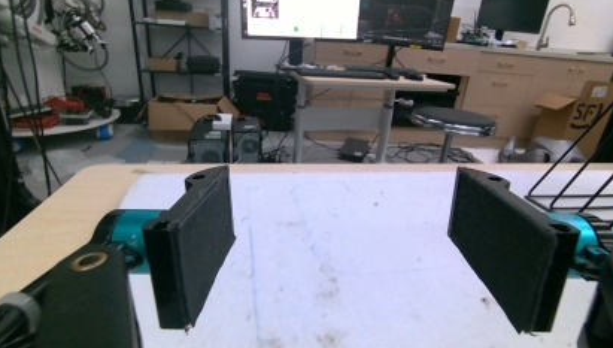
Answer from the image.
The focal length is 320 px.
- The point at column 84, row 118 is how far from the camera?
A. 14.6 feet
B. 28.5 feet
C. 7.5 feet
- C. 7.5 feet
- The point at column 227, row 118 is how far from the camera?
A. 2.3 feet
B. 3.6 feet
C. 5.5 feet
- C. 5.5 feet
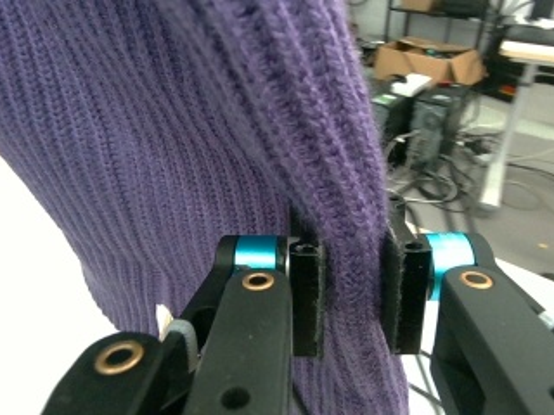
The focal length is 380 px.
- The point at column 499, row 154 is how far from the camera?
A. 5.3 feet
B. 3.0 feet
- A. 5.3 feet
- The point at column 113, row 293 is how far from the camera?
A. 0.4 feet
B. 0.6 feet
C. 0.2 feet
D. 0.1 feet
- B. 0.6 feet
